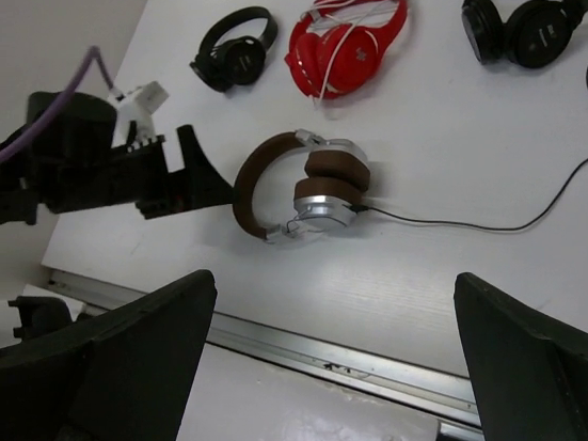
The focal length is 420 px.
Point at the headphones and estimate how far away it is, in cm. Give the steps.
Position in the image: (535, 36)
Endpoints: (463, 20), (581, 20)
Apparent size = 581 − 463 = 118 px
Actual size ≈ 12.2 cm
Distance = focal length × actual size ÷ apparent size = 420 × 12.2 ÷ 118 = 43.4 cm
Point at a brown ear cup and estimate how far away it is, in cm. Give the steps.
Position in the image: (343, 166)
Endpoints: (308, 158), (369, 176)
Apparent size = √((369 − 308)² + (176 − 158)²) = 64 px
Actual size ≈ 7.5 cm
Distance = focal length × actual size ÷ apparent size = 420 × 7.5 ÷ 64 = 49.2 cm
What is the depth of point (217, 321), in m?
0.571
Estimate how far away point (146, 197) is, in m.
0.477
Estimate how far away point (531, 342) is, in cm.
8.6
